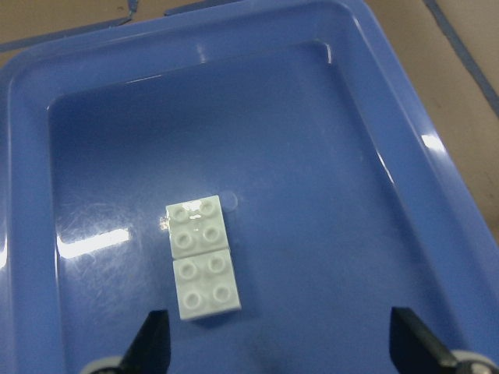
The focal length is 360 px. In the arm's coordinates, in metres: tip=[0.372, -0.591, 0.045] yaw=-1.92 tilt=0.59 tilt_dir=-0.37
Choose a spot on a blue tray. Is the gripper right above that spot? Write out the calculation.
Blue tray: pixel (279, 108)
Where the gripper would land: (272, 329)
Gap right in the image ≈ 0.011 m
Gap up in the image ≈ 0.149 m
Image right, in the arm's axes = (cos(yaw), sin(yaw)) = (cos(-1.92), sin(-1.92)) = (-0.342, -0.940)
Image up, in the arm's axes = (-sin(yaw), cos(yaw)) = (0.940, -0.342)
Move = gap right × image right + gap up × image up = 0.011 × (-0.342, -0.940) + 0.149 × (0.940, -0.342) = (0.136, -0.061) m
New position = tip + move = (0.372, -0.591) + (0.136, -0.061) = (0.508, -0.652) m
Length of the move = √(0.136² + (-0.061)²) = 0.149 m
Lined up (within 0.02 m)? 0.149 ≥ 0.02, so no
